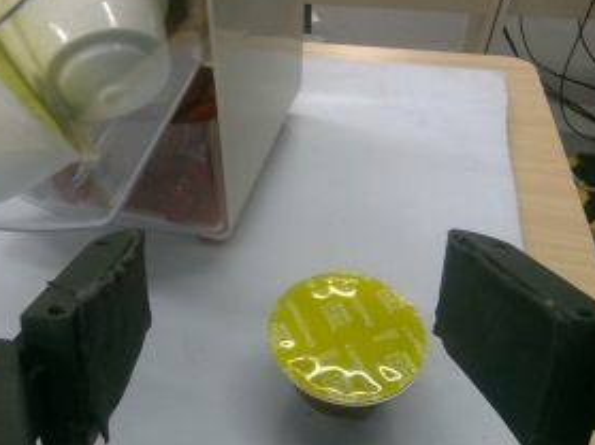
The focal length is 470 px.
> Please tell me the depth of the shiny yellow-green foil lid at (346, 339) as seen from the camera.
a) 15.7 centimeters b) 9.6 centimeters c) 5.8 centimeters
a
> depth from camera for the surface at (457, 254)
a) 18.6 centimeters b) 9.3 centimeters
b
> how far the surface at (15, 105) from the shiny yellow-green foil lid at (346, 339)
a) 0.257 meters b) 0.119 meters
b
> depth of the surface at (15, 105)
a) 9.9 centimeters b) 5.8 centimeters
a
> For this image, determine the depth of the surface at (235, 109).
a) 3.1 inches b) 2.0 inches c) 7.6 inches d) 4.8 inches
c
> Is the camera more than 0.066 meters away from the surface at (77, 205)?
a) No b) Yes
b
